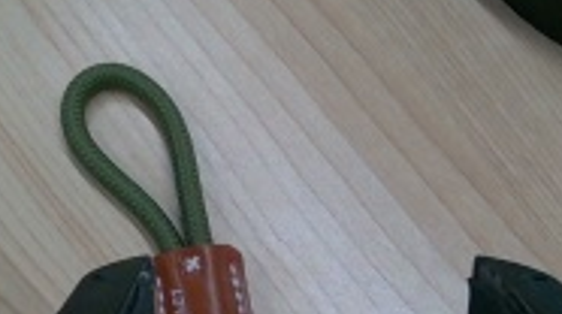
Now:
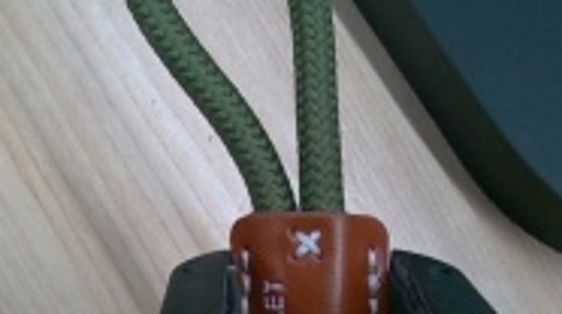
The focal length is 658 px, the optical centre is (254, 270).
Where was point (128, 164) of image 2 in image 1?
[148, 9]
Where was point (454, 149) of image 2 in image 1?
out of view
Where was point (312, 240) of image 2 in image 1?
moved
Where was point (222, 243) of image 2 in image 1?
[251, 77]
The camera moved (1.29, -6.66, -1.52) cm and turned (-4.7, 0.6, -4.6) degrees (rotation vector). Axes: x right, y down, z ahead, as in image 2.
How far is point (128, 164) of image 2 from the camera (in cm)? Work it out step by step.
In image 1: (148, 9)
Lens distortion: small
Without the rotation = (148, 9) rotated by (4.7, -0.6, 4.6) degrees = (161, -65)
Shift in y = -65 - 164 = -229 px
Pixels from centre = -65 - 270 = -335 px
Depth = (focal length * move down - pixels from centre * move ahead) / shift = (658 * (-6.66) - (-335) * (-1.52)) / (-229) = (-4382.28 - 509.2) / (-229) = -4891.48 / (-229) = 21.4 cm
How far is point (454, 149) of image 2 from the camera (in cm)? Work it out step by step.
In image 1: out of view, so can't triangulate
Estimated depth ≈ 22.0 cm
